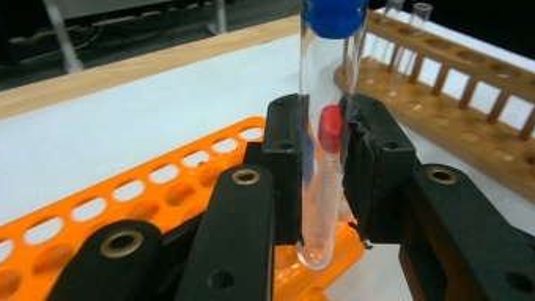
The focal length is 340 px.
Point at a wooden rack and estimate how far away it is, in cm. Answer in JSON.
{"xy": [531, 164], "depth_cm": 29.0}
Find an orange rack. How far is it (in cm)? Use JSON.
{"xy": [14, 259], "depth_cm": 16.7}
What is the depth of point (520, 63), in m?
0.47
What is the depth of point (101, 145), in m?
0.30
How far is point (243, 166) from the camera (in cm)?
7.4
